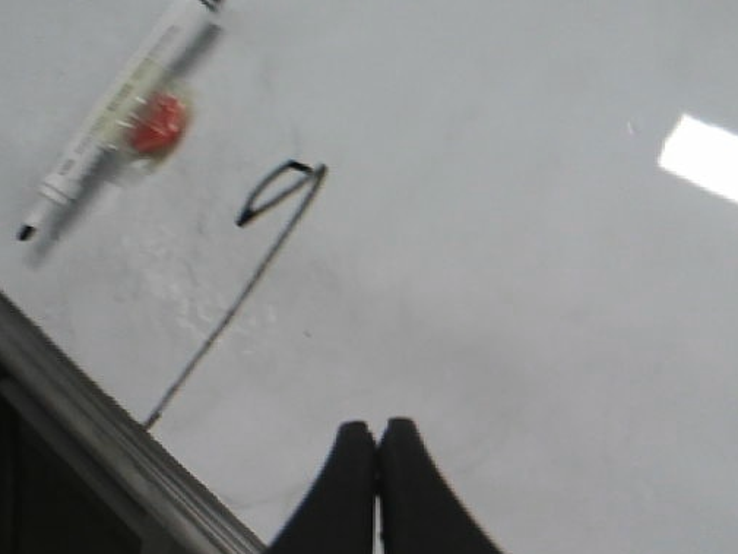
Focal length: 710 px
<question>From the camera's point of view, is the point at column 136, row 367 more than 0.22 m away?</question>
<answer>Yes</answer>
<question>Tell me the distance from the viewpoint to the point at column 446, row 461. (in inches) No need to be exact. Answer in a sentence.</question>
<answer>The point at column 446, row 461 is at a depth of 10 in.</answer>
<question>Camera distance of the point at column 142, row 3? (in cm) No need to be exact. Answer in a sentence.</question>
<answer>The point at column 142, row 3 has a depth from the camera of 36 cm.</answer>
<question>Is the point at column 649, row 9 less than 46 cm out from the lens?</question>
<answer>Yes</answer>
